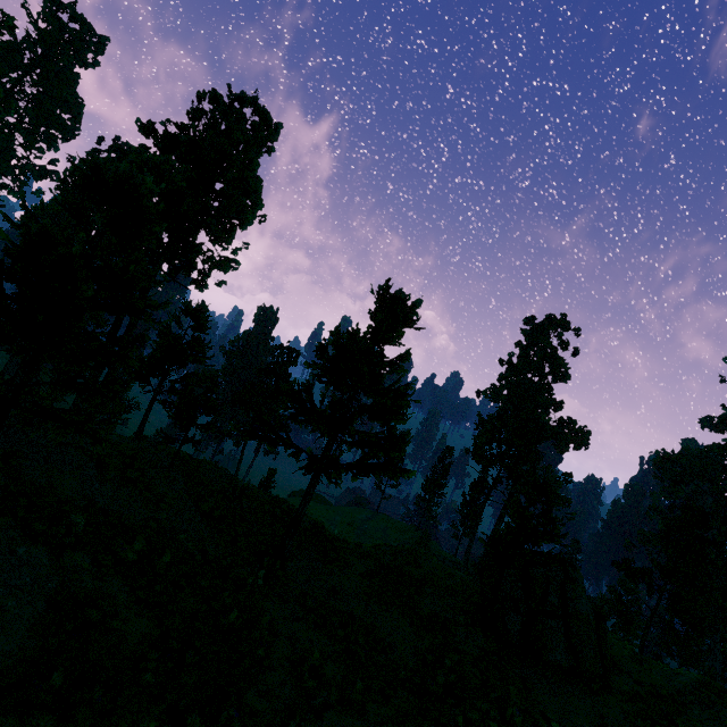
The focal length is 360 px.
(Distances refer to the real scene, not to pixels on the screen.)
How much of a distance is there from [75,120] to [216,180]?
2526 inches

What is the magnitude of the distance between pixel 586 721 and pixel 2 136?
97917 millimetres

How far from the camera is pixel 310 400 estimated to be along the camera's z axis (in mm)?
13000

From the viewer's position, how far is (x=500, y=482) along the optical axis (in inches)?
1943

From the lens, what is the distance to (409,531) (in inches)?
2539

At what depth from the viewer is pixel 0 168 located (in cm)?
6397

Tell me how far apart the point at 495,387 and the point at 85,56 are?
8932 cm

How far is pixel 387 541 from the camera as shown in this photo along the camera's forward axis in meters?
59.5

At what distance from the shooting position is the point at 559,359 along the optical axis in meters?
48.6

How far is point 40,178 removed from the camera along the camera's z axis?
202 ft

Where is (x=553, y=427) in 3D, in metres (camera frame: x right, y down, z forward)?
(26.47, 8.93, 50.56)

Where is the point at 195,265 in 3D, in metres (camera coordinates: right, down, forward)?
(-11.75, -6.89, 25.48)

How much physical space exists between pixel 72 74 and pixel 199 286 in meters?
69.0

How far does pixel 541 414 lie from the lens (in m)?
49.0

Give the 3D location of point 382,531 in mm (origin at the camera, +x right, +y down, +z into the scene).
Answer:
(3236, 28924, 62750)

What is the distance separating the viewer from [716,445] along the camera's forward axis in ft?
196
